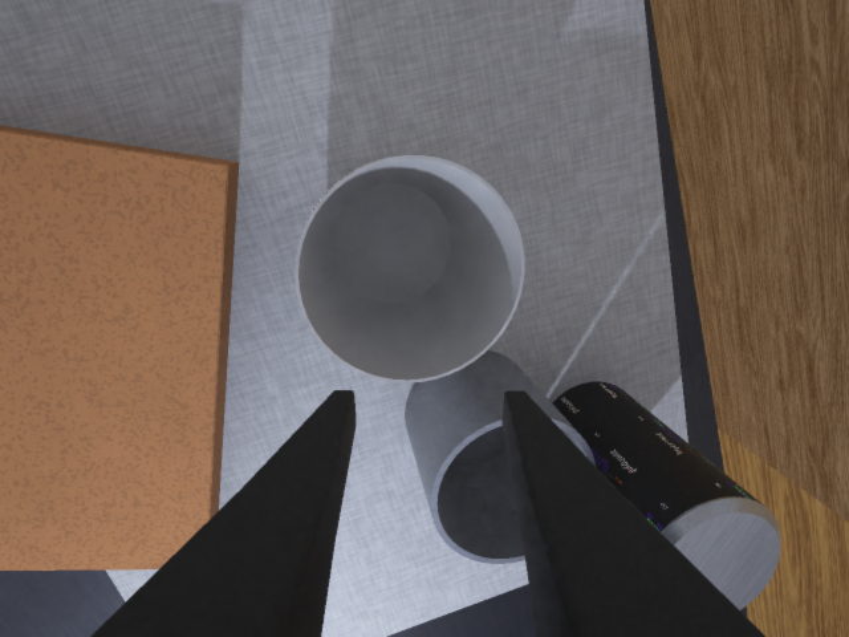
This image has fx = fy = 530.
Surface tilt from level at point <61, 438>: 0°
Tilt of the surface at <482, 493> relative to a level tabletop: 90°
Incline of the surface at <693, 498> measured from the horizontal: 90°
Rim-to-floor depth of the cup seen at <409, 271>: 6.9 centimetres
